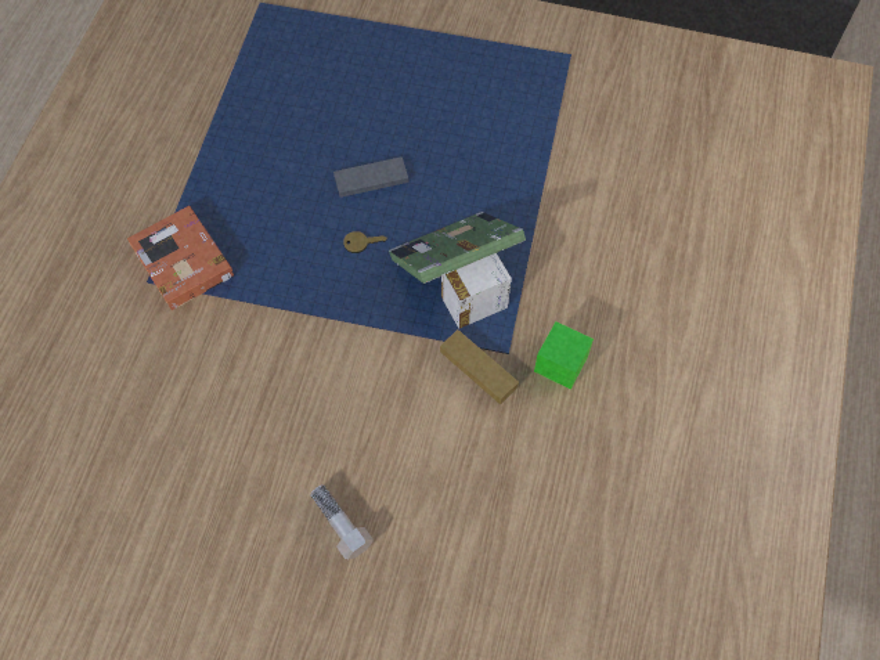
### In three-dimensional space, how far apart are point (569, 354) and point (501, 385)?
7 centimeters

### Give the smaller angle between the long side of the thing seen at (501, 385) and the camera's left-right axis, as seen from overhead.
44°

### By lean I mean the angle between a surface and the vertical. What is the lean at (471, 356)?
90°

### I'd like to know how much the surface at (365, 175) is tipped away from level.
0°

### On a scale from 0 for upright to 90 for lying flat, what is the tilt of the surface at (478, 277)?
90°

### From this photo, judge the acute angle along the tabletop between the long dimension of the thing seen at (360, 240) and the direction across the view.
2°

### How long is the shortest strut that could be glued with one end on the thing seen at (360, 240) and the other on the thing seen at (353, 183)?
5 centimeters

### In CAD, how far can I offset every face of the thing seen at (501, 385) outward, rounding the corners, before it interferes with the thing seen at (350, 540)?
17 centimeters

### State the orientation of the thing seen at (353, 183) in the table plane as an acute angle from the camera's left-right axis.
15°

